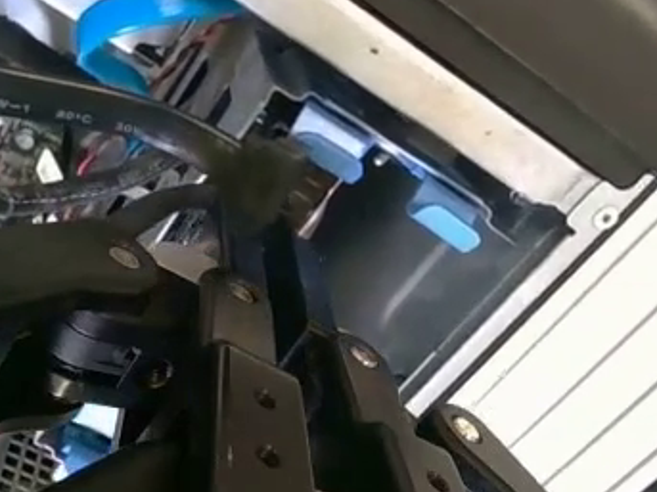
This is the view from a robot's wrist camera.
[INFO] point (562, 201) depth: 6 inches
[INFO] Euclidean distance point (232, 326) to point (407, 102): 2 inches
[INFO] distance from point (378, 54) to point (188, 372): 3 inches
[INFO] point (188, 372) range from camera: 4 inches
[INFO] camera proximity point (232, 326) vs point (378, 54): Point (232, 326)
[INFO] depth to point (345, 439): 4 inches
